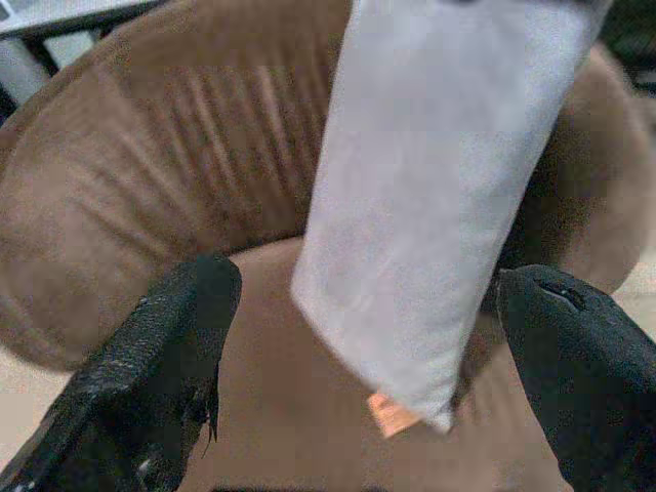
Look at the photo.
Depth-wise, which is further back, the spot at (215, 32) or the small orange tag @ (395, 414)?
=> the spot at (215, 32)
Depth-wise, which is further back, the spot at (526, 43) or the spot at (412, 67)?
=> the spot at (412, 67)
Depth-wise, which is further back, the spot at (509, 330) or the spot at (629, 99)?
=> the spot at (629, 99)
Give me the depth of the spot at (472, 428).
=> 454 millimetres
